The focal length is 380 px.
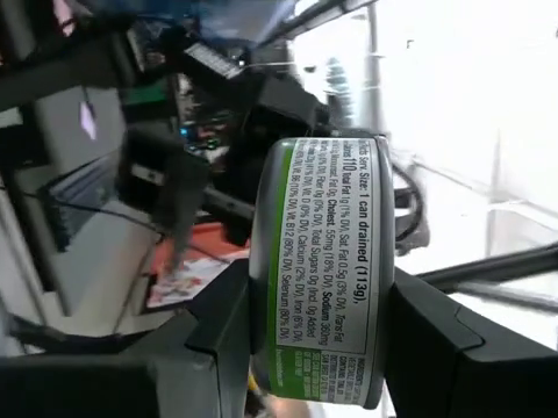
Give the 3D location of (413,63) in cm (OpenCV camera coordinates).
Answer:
(117.1, -127.2, 330.5)

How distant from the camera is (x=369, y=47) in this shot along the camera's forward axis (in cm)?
366.1

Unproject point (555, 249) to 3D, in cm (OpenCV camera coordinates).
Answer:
(44.1, 6.4, 60.4)

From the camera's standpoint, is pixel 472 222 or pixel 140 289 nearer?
pixel 472 222

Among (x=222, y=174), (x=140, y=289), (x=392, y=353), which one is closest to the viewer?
(x=392, y=353)

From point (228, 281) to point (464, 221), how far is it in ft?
10.828

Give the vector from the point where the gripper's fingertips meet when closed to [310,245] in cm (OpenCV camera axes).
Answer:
(0.0, -1.2, -2.4)

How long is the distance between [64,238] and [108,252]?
301mm

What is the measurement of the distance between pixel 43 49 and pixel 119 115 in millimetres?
743

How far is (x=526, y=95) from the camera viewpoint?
2.291 meters

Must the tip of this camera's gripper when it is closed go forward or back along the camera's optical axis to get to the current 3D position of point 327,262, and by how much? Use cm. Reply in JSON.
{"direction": "back", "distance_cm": 2.5}

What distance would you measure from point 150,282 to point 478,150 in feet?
10.437

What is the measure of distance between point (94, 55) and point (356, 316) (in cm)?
49.3

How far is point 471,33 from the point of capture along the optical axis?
261.6 centimetres

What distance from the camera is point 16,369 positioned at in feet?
0.112

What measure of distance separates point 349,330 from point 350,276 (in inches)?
0.47

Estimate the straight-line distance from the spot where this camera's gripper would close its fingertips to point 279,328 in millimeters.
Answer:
26

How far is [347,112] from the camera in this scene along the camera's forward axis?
4.110m

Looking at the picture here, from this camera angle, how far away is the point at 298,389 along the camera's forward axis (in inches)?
3.56

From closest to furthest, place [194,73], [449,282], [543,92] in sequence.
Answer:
[194,73]
[449,282]
[543,92]

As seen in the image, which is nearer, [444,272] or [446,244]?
[444,272]

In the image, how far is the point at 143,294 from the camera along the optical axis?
3.587m

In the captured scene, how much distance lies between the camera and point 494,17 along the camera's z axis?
2413 mm

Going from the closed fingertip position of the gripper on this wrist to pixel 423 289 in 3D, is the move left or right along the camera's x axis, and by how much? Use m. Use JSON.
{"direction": "right", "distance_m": 0.024}

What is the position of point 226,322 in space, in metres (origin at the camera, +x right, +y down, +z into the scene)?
(-0.009, 0.020, 0.066)

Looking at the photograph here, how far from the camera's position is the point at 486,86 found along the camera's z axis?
2.575 m
